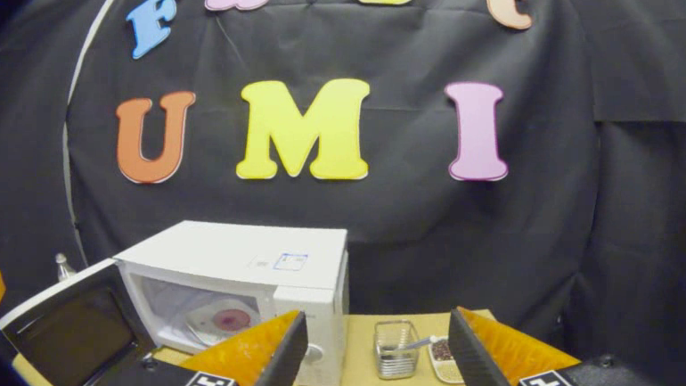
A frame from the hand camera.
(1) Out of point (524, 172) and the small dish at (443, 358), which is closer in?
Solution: the small dish at (443, 358)
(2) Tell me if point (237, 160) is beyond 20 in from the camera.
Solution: yes
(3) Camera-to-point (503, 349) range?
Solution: 3.3 in
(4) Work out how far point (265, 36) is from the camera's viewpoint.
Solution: 26.8 in
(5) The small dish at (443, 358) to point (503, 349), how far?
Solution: 19.2 in
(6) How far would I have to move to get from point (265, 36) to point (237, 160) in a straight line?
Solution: 16.2 in
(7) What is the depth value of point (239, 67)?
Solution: 26.8 in
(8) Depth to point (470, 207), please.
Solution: 28.6 in
